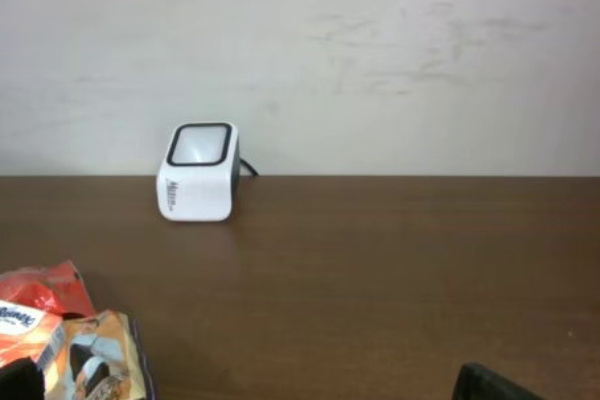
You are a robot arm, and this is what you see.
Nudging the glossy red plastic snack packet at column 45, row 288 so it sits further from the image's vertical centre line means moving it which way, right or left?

left

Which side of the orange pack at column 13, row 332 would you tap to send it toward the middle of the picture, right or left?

left

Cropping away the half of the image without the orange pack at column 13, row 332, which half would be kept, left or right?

left

